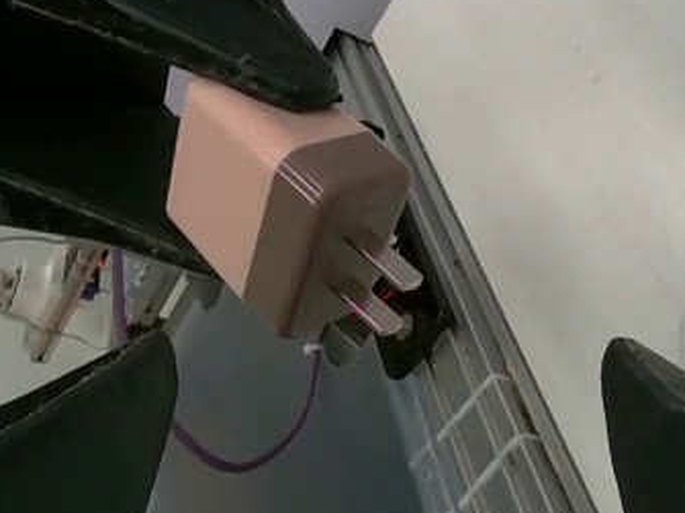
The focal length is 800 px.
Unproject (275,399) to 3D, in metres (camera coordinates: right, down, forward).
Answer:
(-0.059, 0.129, 0.732)

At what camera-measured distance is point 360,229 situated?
15.6 centimetres

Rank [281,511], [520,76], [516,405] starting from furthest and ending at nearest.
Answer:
1. [281,511]
2. [520,76]
3. [516,405]

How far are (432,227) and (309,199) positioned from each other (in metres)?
0.435

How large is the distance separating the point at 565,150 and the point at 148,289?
747mm

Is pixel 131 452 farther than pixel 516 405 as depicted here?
No

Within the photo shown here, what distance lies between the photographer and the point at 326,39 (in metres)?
0.842

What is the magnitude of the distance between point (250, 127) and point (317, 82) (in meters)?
0.017

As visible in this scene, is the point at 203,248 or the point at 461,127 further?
the point at 461,127

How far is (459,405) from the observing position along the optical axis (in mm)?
494

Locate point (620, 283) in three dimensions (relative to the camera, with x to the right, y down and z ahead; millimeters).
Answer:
(144, 14, 404)

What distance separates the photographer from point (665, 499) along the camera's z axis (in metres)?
0.106

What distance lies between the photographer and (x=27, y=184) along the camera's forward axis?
0.621 ft

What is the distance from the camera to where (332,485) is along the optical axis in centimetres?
59.7

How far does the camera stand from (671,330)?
366 millimetres

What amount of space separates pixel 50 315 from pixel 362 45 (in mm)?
923

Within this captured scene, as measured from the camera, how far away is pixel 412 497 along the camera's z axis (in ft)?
1.665

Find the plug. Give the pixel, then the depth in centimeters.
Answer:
(283, 207), 14.8 centimeters
